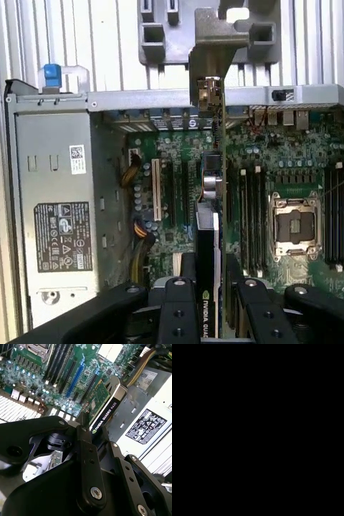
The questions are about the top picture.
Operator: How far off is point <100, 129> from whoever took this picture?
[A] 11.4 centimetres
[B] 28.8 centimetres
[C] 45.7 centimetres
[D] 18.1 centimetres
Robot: [B]
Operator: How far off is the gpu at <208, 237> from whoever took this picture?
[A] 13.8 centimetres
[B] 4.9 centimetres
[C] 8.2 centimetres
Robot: [A]
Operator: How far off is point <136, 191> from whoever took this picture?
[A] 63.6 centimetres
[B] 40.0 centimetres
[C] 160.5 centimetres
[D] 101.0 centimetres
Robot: [B]
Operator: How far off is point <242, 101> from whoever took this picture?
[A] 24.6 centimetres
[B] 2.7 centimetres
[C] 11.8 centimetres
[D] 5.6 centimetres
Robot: [A]
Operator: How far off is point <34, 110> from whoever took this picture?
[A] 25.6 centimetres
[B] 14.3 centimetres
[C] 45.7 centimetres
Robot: [A]
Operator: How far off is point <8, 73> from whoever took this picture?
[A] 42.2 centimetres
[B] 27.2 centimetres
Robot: [A]
